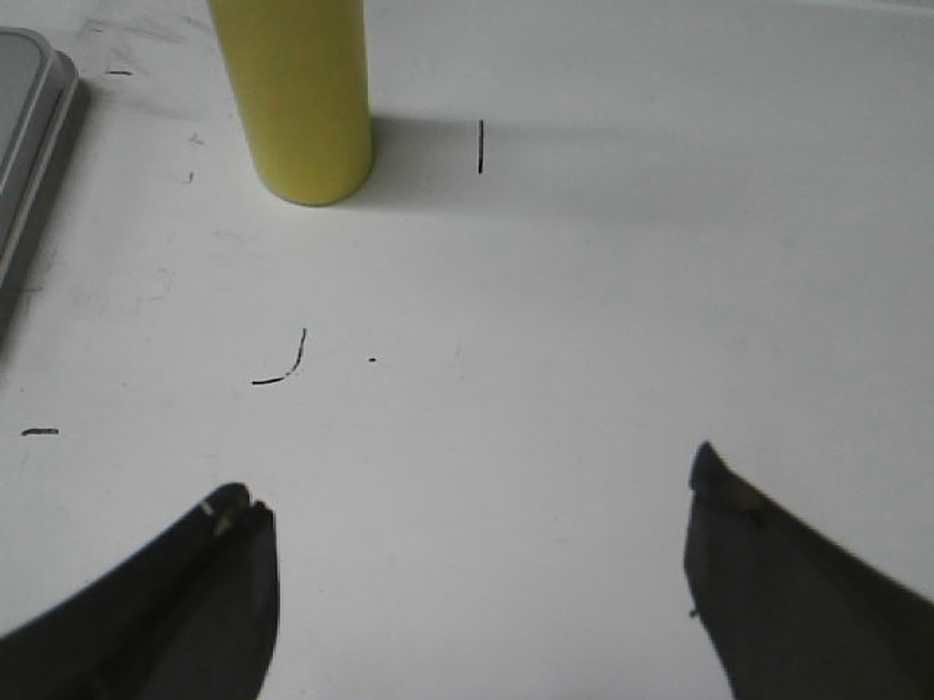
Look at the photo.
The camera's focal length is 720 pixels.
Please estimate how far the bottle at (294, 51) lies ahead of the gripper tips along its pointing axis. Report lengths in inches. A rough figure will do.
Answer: About 8in along the axis.
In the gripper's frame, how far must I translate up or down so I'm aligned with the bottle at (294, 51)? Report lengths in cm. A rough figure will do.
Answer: It's 7cm up in the gripper's frame.
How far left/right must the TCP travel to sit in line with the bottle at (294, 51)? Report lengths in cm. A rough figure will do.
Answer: About 7cm left, I think.
